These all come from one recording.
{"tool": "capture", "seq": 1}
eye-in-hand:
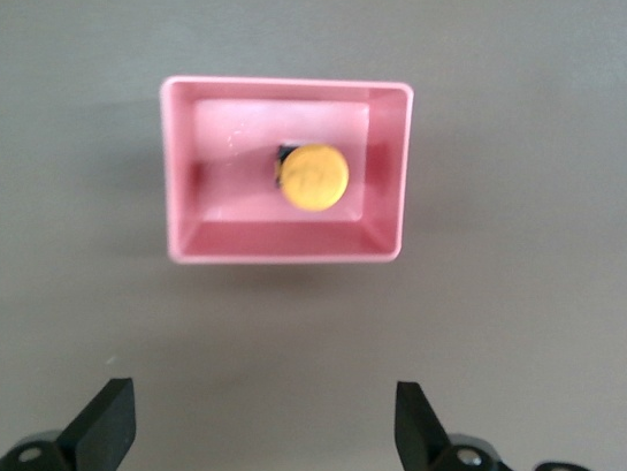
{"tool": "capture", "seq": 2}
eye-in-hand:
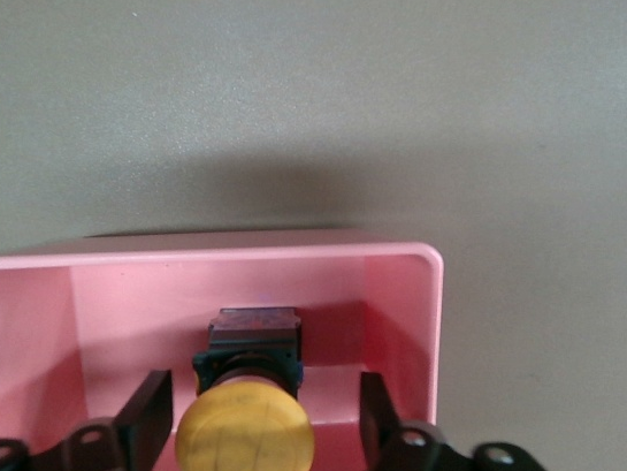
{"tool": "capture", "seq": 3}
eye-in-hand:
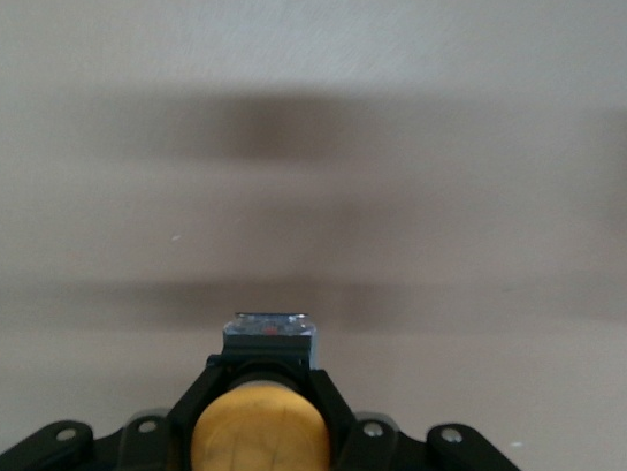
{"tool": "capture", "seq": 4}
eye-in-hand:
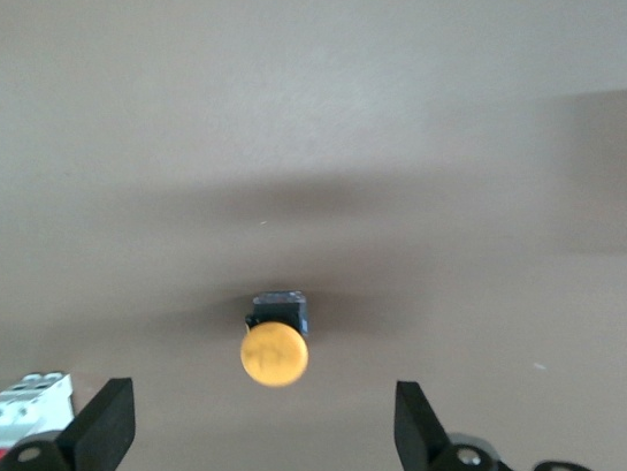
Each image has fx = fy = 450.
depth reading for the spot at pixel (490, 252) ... 32.6 cm
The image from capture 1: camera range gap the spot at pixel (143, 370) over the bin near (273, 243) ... 5.9 cm
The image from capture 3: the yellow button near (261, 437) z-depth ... 12.0 cm
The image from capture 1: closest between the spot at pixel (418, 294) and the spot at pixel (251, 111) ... The spot at pixel (251, 111)
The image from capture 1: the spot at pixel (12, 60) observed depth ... 29.1 cm
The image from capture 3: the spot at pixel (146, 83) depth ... 19.9 cm
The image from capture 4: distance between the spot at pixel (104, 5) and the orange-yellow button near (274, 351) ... 25.5 cm
